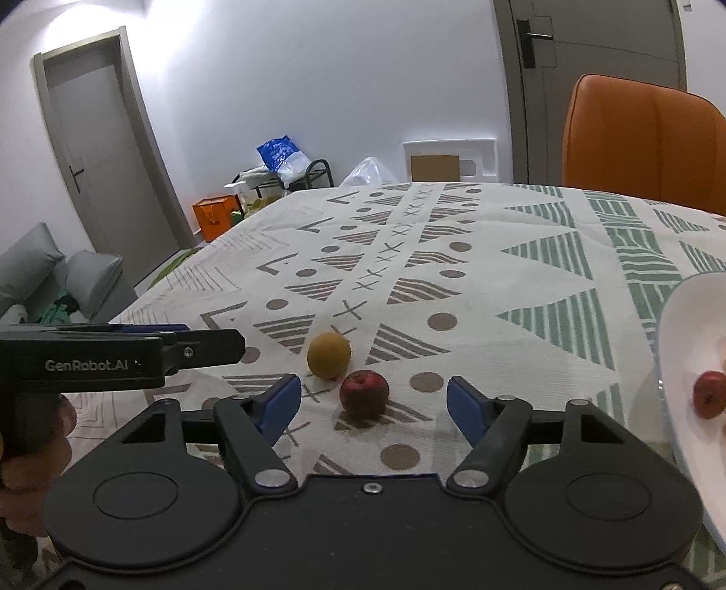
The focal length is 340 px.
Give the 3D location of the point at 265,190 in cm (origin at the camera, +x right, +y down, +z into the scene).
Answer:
(-65.3, -66.1, 191.3)

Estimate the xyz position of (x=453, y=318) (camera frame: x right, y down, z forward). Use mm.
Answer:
(51, 12, 210)

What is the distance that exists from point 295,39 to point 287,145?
0.629 metres

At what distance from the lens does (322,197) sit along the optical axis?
0.467m

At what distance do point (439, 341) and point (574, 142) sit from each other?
47.4 cm

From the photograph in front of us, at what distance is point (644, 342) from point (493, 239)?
15.6cm

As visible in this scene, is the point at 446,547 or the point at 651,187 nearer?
the point at 446,547

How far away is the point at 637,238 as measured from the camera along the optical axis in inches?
9.31

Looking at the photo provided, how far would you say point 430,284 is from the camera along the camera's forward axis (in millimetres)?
239

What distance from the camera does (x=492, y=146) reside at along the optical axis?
1.370 metres

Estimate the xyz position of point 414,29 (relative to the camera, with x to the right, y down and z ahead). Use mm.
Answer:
(188, -1222, 1161)

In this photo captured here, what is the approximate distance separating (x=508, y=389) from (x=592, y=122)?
0.536m

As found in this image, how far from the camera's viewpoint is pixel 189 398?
199 millimetres

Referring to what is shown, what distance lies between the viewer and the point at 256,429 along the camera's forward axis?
74 millimetres

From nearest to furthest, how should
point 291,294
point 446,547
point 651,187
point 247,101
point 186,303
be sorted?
point 446,547 < point 291,294 < point 186,303 < point 651,187 < point 247,101

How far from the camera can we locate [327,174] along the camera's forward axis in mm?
1786

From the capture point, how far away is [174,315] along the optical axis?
11.21 inches

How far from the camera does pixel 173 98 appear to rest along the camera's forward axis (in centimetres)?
186.8

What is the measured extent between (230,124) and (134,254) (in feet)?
4.043

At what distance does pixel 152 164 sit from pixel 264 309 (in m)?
2.620

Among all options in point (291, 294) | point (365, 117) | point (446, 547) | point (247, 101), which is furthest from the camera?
point (247, 101)

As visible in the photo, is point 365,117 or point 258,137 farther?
point 258,137

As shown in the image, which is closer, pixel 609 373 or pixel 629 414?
pixel 629 414
